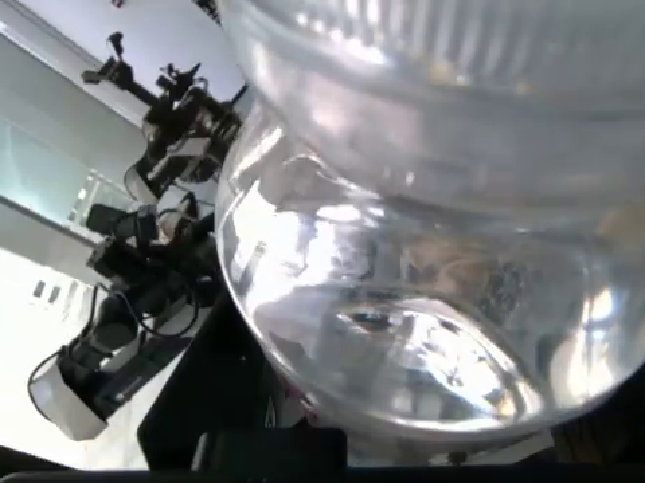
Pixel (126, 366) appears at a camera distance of 66.1 cm.
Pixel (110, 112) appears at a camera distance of 268.5 cm.
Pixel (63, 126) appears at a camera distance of 253.4 cm.
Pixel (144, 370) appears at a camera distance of 67.0 cm.
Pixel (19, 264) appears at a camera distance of 185.3 cm.
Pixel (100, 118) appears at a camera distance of 264.9 cm.
